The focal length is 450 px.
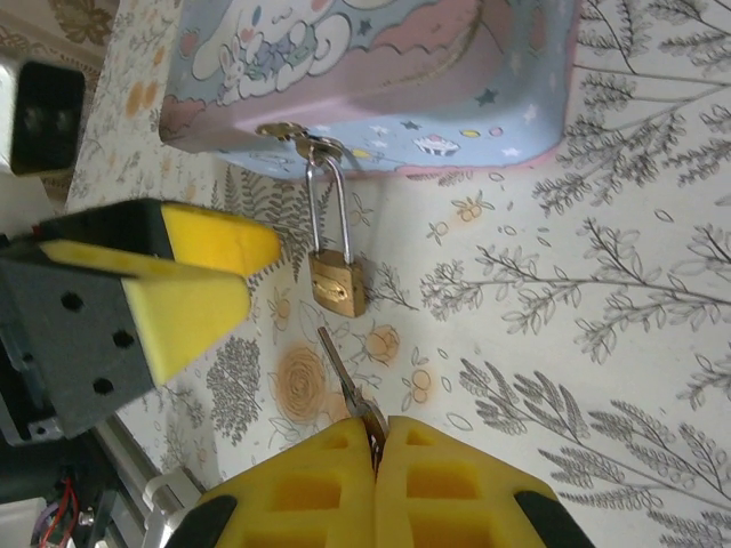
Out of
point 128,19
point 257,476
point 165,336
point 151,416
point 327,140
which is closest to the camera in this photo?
point 257,476

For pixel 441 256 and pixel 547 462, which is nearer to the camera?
pixel 547 462

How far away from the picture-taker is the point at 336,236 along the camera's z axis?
232 millimetres

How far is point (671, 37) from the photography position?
0.145 m

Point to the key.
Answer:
[348, 394]

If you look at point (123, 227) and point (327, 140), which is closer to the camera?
point (327, 140)

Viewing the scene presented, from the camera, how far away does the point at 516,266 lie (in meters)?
0.167

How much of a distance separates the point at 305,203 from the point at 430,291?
0.100m

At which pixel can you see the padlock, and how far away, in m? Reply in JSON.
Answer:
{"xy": [337, 282], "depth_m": 0.200}

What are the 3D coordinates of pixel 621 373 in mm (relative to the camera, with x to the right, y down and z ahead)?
(80, 32, 139)

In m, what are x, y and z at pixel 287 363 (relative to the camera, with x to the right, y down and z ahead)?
(-0.044, 0.049, 0.242)

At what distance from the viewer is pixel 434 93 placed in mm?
122

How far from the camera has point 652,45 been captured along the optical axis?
0.148 meters

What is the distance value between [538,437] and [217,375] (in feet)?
0.662

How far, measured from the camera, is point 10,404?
0.456 feet

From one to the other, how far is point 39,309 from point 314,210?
0.115 meters

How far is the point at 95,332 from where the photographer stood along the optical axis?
0.424 ft

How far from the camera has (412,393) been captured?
0.187 metres

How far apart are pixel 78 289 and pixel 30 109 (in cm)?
8.2
